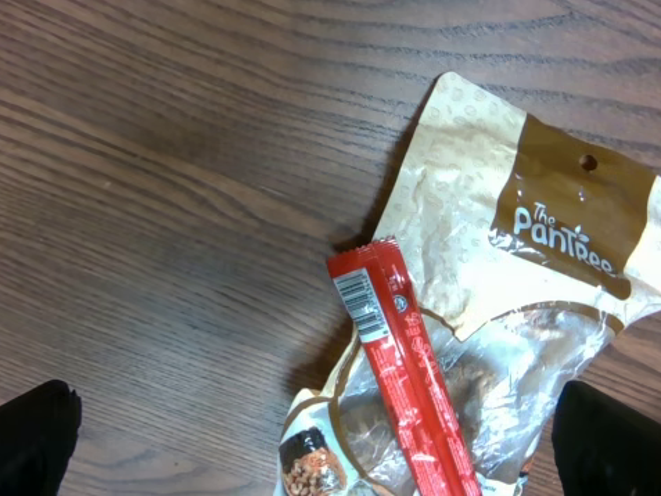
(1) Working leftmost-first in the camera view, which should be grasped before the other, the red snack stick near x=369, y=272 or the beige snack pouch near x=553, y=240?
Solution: The red snack stick
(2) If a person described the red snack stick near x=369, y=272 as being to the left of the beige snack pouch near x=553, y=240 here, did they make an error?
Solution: No
